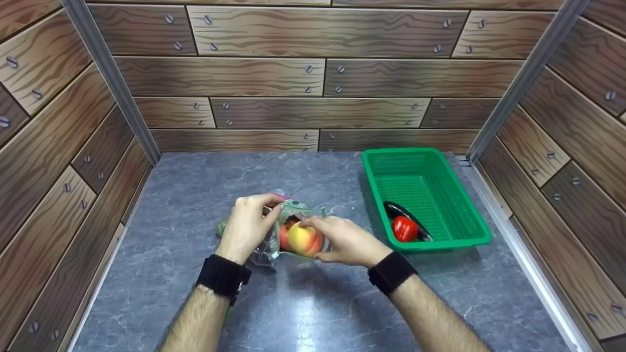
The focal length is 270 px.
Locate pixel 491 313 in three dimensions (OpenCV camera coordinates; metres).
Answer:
(0.435, 0.334, 0.679)

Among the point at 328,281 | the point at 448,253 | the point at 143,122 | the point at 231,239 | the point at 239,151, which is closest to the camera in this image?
the point at 231,239

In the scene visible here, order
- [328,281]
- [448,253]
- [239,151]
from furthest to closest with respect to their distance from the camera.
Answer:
[239,151]
[448,253]
[328,281]

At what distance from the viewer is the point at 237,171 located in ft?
3.048

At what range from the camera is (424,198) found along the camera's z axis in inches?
35.19

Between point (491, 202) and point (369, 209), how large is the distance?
1.417 ft

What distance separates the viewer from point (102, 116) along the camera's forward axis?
0.716m

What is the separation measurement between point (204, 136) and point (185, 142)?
0.075 metres

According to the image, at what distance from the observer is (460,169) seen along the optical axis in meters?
0.989

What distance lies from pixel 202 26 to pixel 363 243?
64.9 cm

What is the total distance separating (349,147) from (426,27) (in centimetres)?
44.2

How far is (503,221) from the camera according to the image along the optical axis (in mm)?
893

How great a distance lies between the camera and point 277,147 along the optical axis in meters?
0.999

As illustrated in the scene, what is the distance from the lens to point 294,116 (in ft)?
2.918

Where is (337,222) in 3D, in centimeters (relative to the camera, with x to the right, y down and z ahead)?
(5.1, 9.8, 56.7)

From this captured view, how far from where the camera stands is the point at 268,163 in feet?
3.160

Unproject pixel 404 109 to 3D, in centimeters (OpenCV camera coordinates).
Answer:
(30.2, -22.2, 90.3)

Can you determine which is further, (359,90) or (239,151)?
(239,151)

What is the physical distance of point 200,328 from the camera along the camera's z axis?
409 millimetres

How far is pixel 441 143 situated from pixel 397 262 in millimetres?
675

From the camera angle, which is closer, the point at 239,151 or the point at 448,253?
the point at 448,253

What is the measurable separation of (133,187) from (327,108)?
687 mm

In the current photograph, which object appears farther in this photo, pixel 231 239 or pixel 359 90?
pixel 359 90
